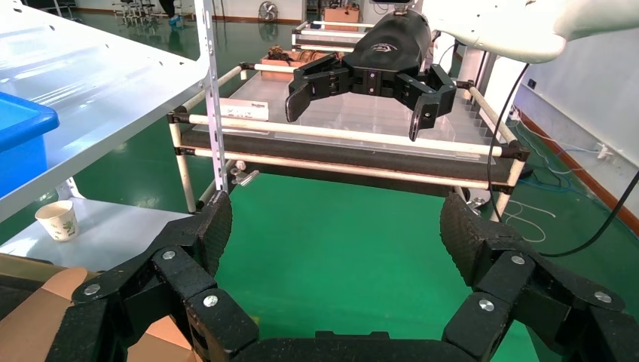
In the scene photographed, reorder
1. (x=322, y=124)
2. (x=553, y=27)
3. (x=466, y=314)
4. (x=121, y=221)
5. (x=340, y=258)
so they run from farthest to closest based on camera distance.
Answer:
(x=322, y=124) > (x=121, y=221) > (x=340, y=258) > (x=553, y=27) > (x=466, y=314)

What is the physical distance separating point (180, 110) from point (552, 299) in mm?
1166

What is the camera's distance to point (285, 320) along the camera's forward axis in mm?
525

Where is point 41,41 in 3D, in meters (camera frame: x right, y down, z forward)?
(-0.527, -0.271, 0.616)

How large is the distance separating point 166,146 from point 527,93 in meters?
3.27

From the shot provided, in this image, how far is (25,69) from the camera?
534mm

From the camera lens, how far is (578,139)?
2.42 meters

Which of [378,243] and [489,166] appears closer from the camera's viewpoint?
[378,243]

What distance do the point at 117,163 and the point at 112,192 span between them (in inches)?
13.69

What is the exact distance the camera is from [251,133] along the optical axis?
1108 mm

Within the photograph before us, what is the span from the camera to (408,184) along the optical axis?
1082 mm

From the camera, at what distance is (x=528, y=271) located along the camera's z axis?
0.319 feet

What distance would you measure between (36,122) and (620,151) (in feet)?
9.13

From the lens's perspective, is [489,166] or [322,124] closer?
[489,166]

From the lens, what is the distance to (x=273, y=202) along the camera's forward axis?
768 millimetres

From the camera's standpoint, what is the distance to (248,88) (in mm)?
1412

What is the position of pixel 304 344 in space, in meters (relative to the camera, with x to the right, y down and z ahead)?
(-0.003, 0.034, 0.070)

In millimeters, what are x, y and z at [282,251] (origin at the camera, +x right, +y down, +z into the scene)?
(-74, 131, 647)

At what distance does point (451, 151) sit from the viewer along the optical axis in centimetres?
105.1

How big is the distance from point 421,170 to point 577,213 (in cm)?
169.1

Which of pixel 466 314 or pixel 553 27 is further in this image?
pixel 553 27

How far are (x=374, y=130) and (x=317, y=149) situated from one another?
0.718 feet

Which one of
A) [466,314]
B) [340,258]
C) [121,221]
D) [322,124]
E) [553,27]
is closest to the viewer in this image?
[466,314]
